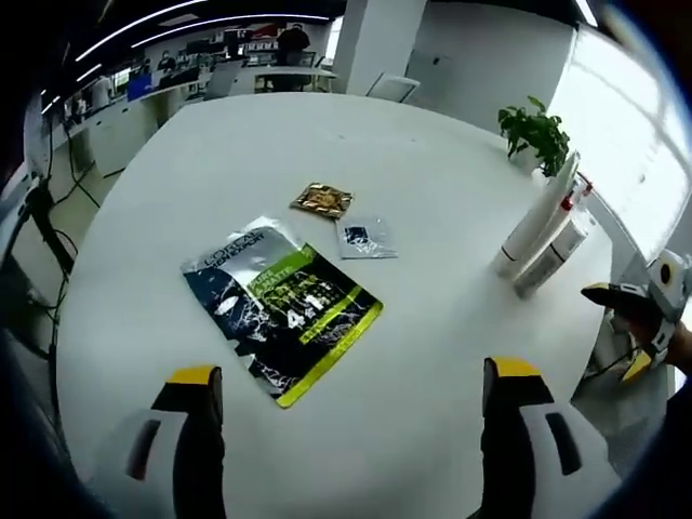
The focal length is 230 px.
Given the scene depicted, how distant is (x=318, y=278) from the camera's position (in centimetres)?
20.3

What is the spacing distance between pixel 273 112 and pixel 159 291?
560mm

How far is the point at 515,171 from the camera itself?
65.3 centimetres

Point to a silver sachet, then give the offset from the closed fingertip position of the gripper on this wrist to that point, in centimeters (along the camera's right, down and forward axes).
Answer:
(366, 238), offset (1.9, -7.3, 12.5)

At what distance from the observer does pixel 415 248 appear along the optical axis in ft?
0.84

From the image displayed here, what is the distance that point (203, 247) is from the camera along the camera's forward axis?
20.1cm

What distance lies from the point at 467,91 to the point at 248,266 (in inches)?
123.29

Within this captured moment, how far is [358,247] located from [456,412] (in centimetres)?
18.8

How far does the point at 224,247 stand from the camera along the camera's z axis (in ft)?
0.67

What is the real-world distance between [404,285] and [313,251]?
3.79 inches

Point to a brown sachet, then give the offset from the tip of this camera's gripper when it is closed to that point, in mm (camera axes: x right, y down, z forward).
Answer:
(322, 199), offset (-33, -125, 156)

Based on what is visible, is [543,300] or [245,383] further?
[543,300]

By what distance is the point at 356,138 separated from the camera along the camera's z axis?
1.467 ft

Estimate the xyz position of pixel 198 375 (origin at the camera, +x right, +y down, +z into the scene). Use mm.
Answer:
(-67, 51, 73)

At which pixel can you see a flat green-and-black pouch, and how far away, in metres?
(283, 308), 0.177 metres

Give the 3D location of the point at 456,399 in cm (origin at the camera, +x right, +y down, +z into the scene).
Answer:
(8.9, 11.9, 15.0)

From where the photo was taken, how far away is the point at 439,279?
0.762 ft

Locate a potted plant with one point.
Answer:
(535,130)

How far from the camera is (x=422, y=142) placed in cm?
53.5

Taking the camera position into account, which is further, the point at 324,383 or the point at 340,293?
the point at 340,293

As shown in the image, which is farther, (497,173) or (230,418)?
(497,173)
